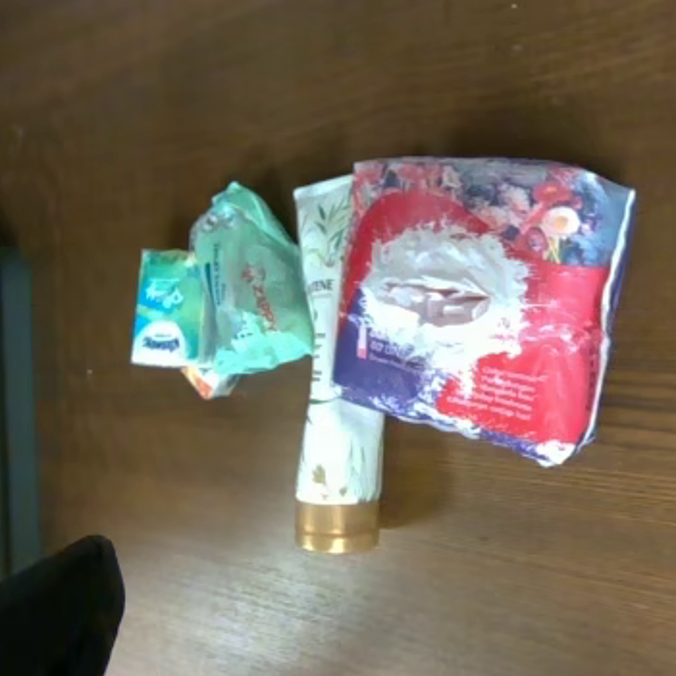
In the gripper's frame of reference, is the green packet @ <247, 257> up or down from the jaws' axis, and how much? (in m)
The gripper should go 0.037 m down.
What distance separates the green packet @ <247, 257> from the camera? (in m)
0.374 m, roughly.
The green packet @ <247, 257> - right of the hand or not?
no
